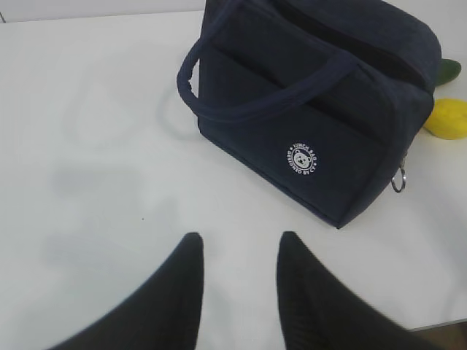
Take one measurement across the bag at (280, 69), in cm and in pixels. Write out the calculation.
True span ≈ 23.3 cm
Edges: (201, 26), (410, 142)
Apparent span = √((410 − 201)² + (142 − 26)²) = 239 px
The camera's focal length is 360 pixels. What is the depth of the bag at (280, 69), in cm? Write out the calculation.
Distance = focal length × true span ÷ apparent span = 360 × 23.3 ÷ 239 = 35.1 cm
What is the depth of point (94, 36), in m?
0.62
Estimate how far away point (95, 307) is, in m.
0.36
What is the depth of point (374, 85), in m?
0.28
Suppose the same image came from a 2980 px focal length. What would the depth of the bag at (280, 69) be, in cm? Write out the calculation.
Distance = focal length × true span ÷ apparent span = 2980 × 23.3 ÷ 239 = 290.5 cm
